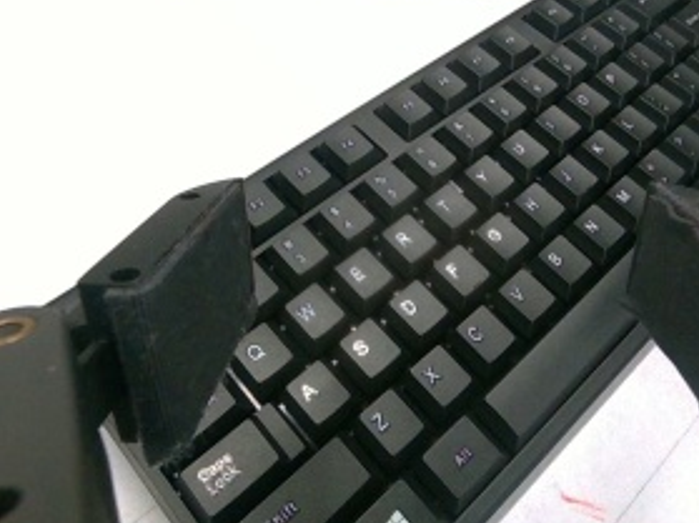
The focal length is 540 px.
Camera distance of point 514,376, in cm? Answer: About 15.1 cm from the camera.
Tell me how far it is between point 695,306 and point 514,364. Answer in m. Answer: It comes to 0.078 m.
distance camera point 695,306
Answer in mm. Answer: I'd estimate 83 mm.
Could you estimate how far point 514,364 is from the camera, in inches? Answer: Depth: 6.2 in.
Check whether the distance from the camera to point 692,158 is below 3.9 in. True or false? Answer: False.
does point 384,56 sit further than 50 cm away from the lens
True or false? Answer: False.
